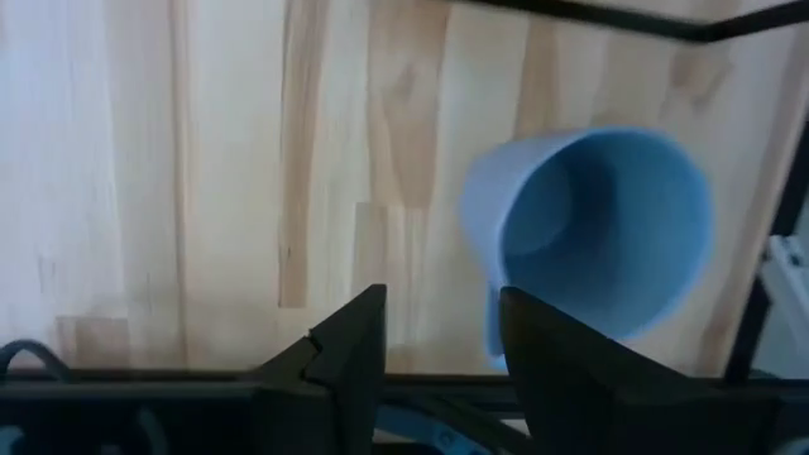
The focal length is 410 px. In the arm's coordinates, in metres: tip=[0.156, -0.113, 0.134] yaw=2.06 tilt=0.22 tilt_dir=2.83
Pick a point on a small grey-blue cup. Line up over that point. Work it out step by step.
Small grey-blue cup: at (588, 212)
Spot straight below the gripper: (388, 218)
Error right in the image ~ 0.112 m
Error up in the image ~ 0.004 m
Image right, in the arm's axes = (cos(yaw), sin(yaw)) = (cos(2.06), sin(2.06)) = (-0.470, 0.883)
Image up, in the arm's axes = (-sin(yaw), cos(yaw)) = (-0.883, -0.470)
Move = error right * image right + error up * image up = 0.112 * (-0.470, 0.883) + 0.004 * (-0.883, -0.470) = (-0.056, 0.097) m
New position = tip + move = (0.156, -0.113) + (-0.056, 0.097) = (0.100, -0.016) m
Length of the move = sqrt((-0.056)**2 + 0.097**2) = 0.112 m
Lined up to begin with (within 0.02 m)? 0.112 >= 0.02, so no
